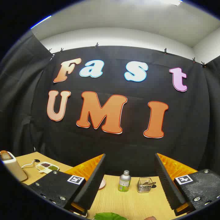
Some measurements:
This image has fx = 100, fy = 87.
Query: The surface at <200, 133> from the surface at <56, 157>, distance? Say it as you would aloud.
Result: one hundred thirty centimetres
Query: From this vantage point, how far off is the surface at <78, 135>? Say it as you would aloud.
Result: seventy-two centimetres
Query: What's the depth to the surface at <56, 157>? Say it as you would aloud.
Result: seventy-five centimetres
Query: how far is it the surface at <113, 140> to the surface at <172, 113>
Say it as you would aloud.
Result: forty-nine centimetres
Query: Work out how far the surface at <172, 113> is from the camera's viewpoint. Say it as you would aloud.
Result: sixty-two centimetres
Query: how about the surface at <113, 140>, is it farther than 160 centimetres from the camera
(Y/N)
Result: N
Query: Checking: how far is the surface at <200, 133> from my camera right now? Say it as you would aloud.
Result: fifty-four centimetres
